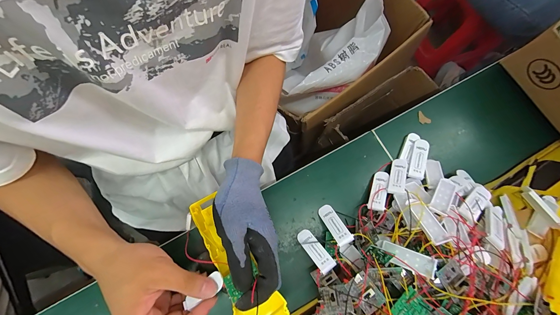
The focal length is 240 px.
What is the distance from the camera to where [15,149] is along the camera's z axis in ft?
0.855

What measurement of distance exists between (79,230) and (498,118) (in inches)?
22.90

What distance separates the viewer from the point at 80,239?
249mm

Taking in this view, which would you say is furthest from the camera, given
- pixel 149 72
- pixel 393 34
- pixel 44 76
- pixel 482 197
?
pixel 393 34

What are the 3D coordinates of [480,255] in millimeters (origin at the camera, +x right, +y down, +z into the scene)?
(213, 104, 252)

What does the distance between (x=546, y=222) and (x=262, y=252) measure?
359 mm

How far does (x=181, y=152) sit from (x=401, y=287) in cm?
31.6

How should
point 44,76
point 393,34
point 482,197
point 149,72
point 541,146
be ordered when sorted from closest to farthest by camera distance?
point 44,76
point 149,72
point 482,197
point 541,146
point 393,34

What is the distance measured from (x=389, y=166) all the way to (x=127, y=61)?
337 mm

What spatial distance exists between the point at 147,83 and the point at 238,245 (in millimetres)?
196

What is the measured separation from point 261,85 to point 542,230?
0.415m

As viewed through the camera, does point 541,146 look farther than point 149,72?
Yes

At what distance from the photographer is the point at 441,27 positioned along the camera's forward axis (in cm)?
111.0

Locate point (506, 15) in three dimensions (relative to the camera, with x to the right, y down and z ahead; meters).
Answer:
(0.682, -0.429, 0.716)

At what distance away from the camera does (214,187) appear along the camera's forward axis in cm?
40.3

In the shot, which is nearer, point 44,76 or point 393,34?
point 44,76

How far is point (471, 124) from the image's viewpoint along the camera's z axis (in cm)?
37.3

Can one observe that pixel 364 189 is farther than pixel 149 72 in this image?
Yes

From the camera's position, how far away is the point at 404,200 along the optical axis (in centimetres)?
29.4

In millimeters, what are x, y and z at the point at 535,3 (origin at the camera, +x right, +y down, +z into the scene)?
(696, -421, 647)

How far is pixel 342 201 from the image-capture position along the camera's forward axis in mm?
326

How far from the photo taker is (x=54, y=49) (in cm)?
17.9

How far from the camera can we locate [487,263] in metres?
0.248
